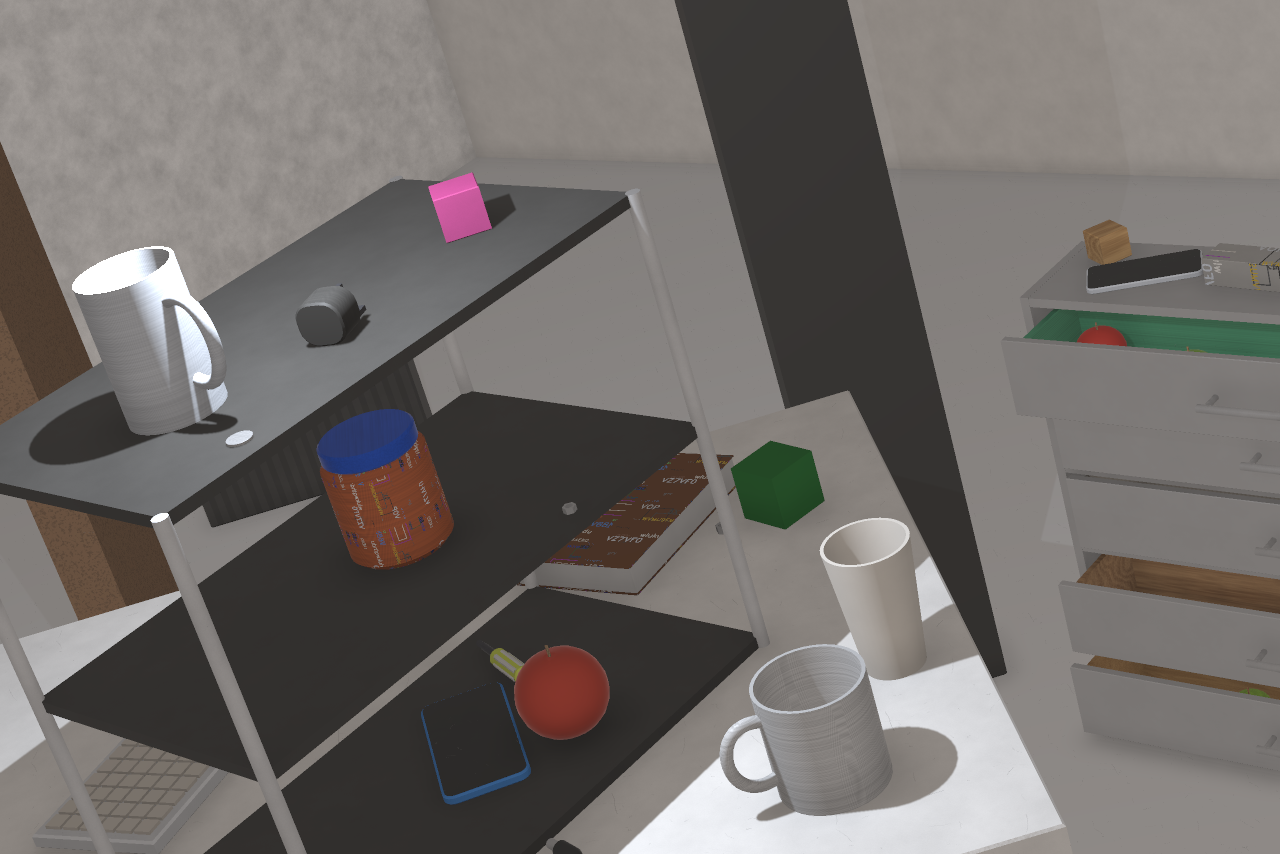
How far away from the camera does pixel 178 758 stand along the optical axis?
204.3 centimetres

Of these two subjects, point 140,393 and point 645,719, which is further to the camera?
point 645,719

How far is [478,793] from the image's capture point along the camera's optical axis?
1.875 meters

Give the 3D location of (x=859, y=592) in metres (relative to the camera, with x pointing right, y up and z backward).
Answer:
(0.170, -0.128, -1.842)

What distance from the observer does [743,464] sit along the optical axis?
216.1 centimetres

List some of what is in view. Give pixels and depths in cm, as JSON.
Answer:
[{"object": "charger", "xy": [328, 315], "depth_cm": 167.9}, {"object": "jar", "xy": [384, 489], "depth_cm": 177.6}]

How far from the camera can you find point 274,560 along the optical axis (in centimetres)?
187.8

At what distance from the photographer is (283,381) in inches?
65.28

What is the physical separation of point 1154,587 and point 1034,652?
265 mm

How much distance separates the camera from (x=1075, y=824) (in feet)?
10.451

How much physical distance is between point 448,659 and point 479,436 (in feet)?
0.727

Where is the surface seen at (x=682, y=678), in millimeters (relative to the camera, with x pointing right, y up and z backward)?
(35, -206, -1951)

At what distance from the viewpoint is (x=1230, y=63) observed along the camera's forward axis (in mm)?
4773

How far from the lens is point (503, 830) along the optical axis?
182.7 centimetres

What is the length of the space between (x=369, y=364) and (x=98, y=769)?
606mm

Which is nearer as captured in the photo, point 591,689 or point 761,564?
point 591,689

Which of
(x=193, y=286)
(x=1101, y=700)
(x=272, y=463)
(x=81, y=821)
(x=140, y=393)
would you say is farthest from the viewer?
(x=193, y=286)

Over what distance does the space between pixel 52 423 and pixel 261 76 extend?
416.2 cm
